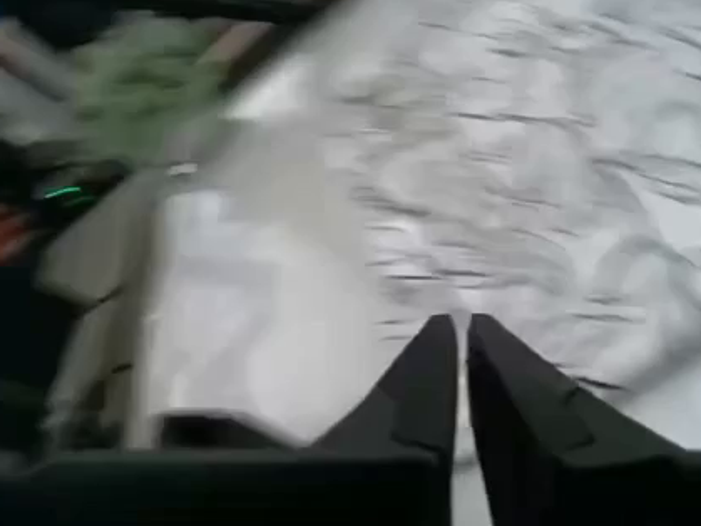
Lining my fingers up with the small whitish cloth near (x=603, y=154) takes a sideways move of 0.09 m right.
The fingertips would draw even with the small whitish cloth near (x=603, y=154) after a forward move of 0.19 m.
